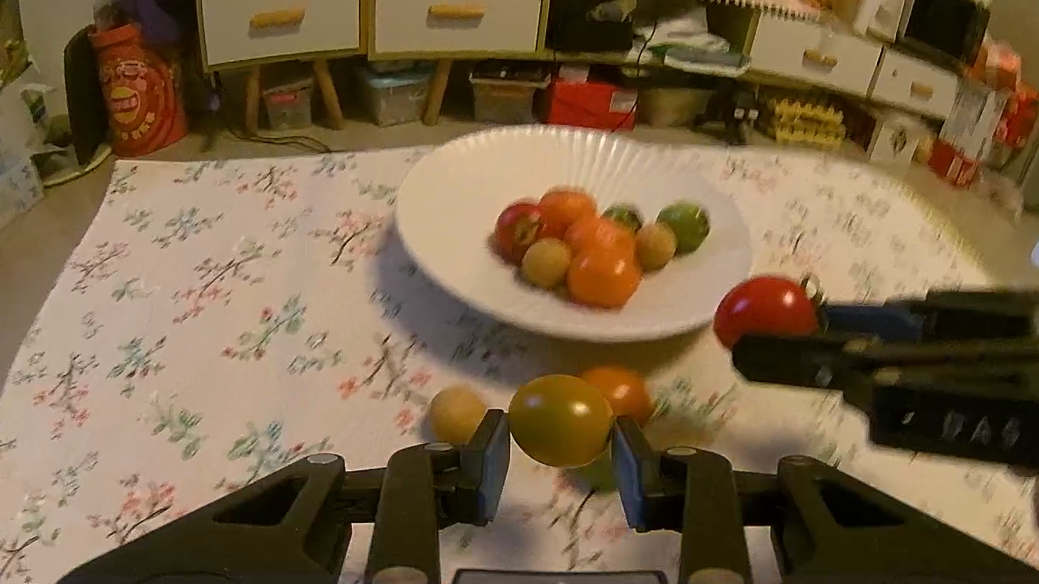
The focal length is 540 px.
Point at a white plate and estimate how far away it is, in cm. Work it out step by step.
Pixel: (446, 213)
Endpoints: (394, 216), (753, 254)
Apparent span = √((753 - 394)² + (254 - 216)²) = 361 px
Actual span ≈ 20.4 cm
Distance from the camera = focal length · actual span / apparent span = 540 · 20.4 / 361 = 30.5 cm
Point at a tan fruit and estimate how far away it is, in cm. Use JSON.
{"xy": [457, 413], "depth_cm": 22.1}
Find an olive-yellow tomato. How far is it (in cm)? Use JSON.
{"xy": [562, 421], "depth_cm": 14.7}
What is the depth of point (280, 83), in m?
1.05
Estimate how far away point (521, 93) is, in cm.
120.9
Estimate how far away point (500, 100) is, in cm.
121.1
